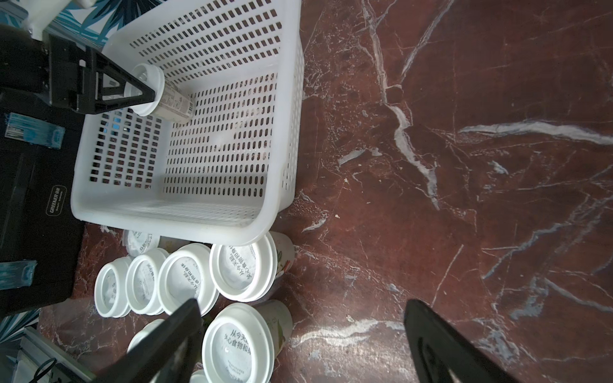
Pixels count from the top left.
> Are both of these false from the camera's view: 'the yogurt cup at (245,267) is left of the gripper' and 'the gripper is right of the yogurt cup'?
no
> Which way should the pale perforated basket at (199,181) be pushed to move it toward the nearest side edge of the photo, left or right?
left
